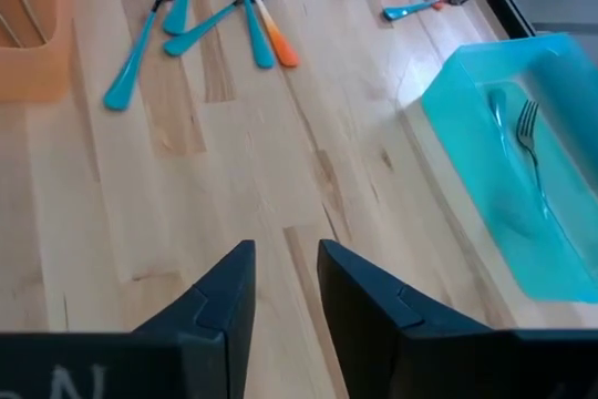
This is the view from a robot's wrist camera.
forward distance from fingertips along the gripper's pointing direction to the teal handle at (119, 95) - 220 millimeters
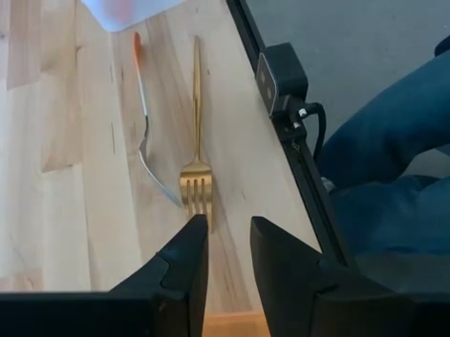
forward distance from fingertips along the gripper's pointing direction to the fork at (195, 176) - 149 millimeters
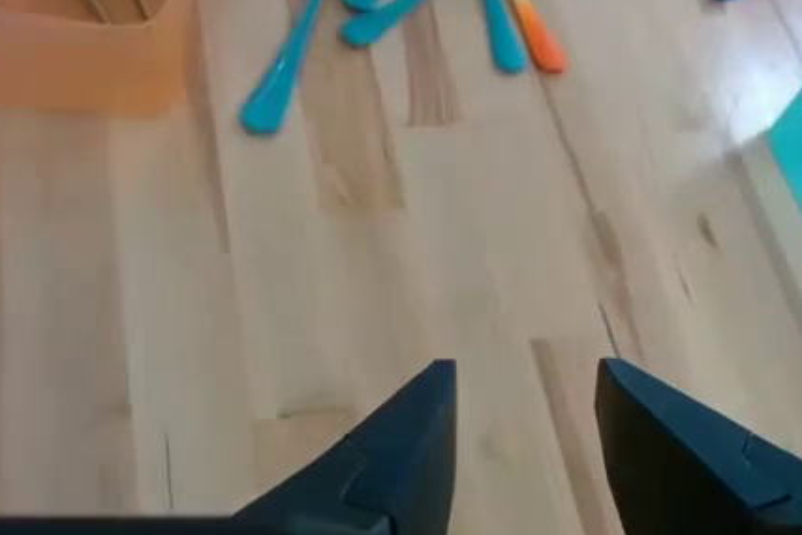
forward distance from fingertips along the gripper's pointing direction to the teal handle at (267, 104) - 229 millimeters
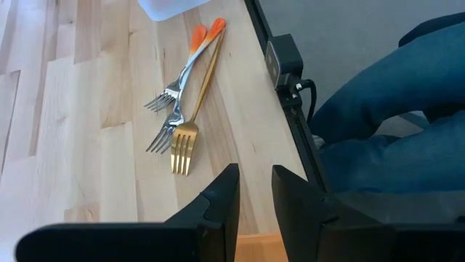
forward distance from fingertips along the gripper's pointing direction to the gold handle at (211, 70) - 221 millimeters
